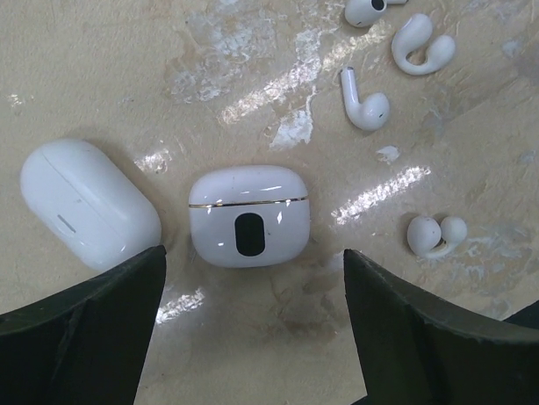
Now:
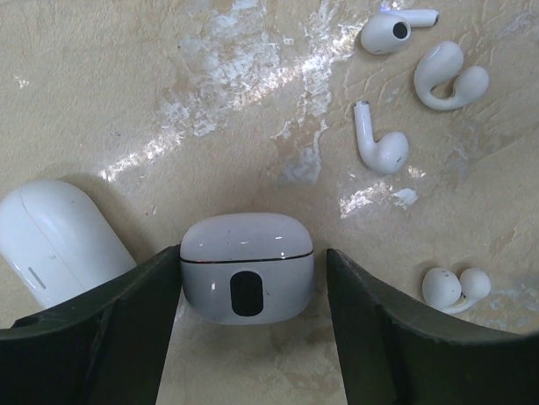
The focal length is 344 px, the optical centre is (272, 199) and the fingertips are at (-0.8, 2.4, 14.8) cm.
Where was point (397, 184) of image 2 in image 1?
[380, 142]
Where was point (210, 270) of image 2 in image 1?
[216, 213]
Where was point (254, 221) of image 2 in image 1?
[255, 171]
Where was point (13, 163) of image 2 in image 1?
[35, 128]
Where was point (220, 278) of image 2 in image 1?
[226, 220]
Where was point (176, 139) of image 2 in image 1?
[184, 103]
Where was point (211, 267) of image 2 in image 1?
[217, 210]
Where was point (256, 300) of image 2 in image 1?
[258, 239]
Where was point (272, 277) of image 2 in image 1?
[272, 218]
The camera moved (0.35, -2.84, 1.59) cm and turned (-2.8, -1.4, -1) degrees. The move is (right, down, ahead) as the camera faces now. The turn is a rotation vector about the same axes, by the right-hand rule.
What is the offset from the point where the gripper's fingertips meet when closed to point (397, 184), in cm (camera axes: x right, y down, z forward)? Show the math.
In image 1: (380, 142)
Lens distortion: small
Corrected for the turn = (380, 142) rotated by (2.8, 1.4, 1) degrees = (392, 126)
Shift in y = 126 - 184 = -58 px
Pixels from centre = 126 - 199 = -73 px
Depth = (focal length * move down - pixels from centre * move ahead) / shift = (344 * (-2.84) - (-73) * 1.59) / (-58) = (-976.96 - (-116.07)) / (-58) = -860.89 / (-58) = 14.8 cm
Right of the camera = (x - centre x) * depth / focal length = (397 - 272) * 14.8 / 344 = 5.4 cm
Down from the camera = (y - centre y) * depth / focal length = (184 - 199) * 14.8 / 344 = -0.6 cm
From the fingertips = (right, down, depth) - fingertips = (5.4, -0.6, 14.8) - (-0.8, 2.4, 14.8) = (6.2, -3.0, 0.0) cm
Would closing now pinch that exact spot? no
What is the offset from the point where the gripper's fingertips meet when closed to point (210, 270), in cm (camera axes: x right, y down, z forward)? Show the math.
In image 1: (216, 213)
Lens distortion: small
Corrected for the turn = (216, 213) rotated by (2.8, 1.4, 1) degrees = (225, 195)
Shift in y = 195 - 270 = -75 px
Pixels from centre = 195 - 199 = -4 px
Depth = (focal length * move down - pixels from centre * move ahead) / shift = (344 * (-2.84) - (-4) * 1.59) / (-75) = (-976.96 - (-6.36)) / (-75) = -970.6 / (-75) = 12.9 cm
Right of the camera = (x - centre x) * depth / focal length = (210 - 272) * 12.9 / 344 = -2.3 cm
Down from the camera = (y - centre y) * depth / focal length = (270 - 199) * 12.9 / 344 = 2.7 cm
From the fingertips = (right, down, depth) - fingertips = (-2.3, 2.7, 12.9) - (-0.8, 2.4, 14.8) = (-1.5, 0.3, -1.9) cm
Would closing now pinch that exact spot? maybe
